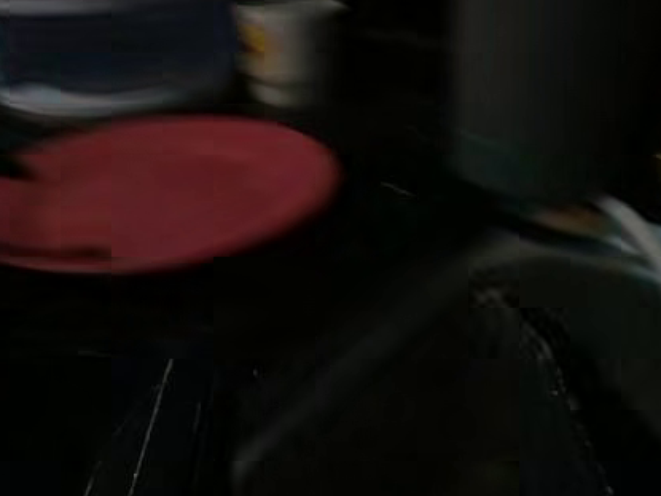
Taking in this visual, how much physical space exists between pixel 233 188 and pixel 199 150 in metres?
0.074

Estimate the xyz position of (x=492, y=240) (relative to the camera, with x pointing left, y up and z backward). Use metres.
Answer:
(-0.095, 0.006, -0.384)

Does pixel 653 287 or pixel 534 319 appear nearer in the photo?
pixel 534 319

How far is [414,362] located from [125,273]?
6.10 inches

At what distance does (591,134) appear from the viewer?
1.172 ft

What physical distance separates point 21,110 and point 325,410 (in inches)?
17.25

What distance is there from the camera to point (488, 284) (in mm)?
387

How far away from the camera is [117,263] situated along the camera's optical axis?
309 mm

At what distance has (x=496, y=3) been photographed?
13.33 inches

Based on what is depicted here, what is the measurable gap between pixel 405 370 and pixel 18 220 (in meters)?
0.231

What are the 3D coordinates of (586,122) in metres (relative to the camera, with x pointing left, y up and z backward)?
(-0.140, 0.070, -0.354)

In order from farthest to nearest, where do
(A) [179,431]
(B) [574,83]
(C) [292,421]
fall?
(B) [574,83] → (C) [292,421] → (A) [179,431]

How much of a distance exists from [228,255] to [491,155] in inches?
6.71

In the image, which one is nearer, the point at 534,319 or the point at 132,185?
the point at 534,319

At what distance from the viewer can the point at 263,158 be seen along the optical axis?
43.0 cm

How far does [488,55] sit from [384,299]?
5.95 inches

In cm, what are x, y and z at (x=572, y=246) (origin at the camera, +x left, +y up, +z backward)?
(-13.9, 0.2, -37.5)

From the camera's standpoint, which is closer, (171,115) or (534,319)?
(534,319)

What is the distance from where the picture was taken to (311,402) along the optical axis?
281 millimetres

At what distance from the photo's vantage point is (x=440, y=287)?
35.3 cm

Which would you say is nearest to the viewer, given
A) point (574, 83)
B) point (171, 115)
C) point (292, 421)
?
point (292, 421)

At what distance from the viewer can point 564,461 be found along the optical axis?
79mm

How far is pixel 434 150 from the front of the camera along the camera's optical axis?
1.462 feet
